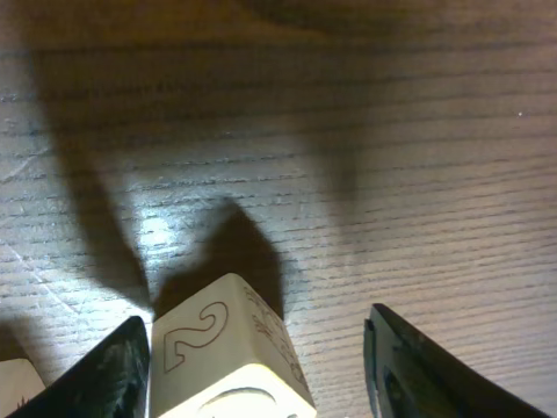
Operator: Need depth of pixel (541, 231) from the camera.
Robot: 127 mm
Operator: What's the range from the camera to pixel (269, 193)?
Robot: 94 mm
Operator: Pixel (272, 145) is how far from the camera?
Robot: 88 mm
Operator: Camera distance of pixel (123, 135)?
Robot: 78 mm
